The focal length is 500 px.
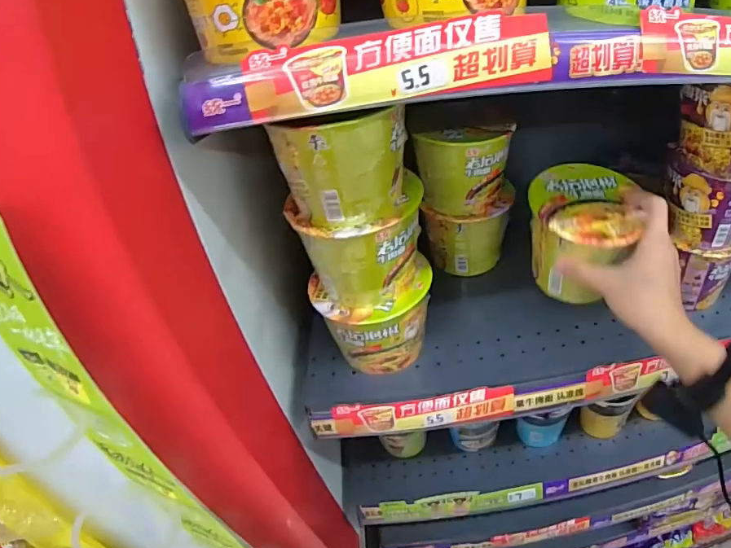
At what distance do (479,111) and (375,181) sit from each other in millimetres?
237

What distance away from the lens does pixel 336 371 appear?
588 millimetres

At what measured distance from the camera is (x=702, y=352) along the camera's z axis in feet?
1.164

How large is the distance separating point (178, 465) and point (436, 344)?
0.333m

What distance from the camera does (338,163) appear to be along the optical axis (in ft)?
1.318

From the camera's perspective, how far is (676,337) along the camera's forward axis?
0.378 meters

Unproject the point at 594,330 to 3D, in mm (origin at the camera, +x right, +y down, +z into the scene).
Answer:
(275, 75, 562)

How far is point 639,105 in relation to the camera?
1.145 m

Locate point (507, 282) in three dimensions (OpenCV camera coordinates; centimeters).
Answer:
(20.7, 1.4, 71.5)

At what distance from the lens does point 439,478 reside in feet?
2.455

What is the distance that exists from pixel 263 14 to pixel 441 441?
70.8 centimetres

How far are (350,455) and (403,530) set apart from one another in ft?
0.777

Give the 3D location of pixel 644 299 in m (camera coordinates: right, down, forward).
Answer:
(0.249, 0.029, 0.401)

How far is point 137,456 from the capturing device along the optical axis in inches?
15.23

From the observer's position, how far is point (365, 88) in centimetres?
30.2

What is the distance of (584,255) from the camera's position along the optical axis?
1.437 ft

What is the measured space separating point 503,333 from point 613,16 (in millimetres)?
398
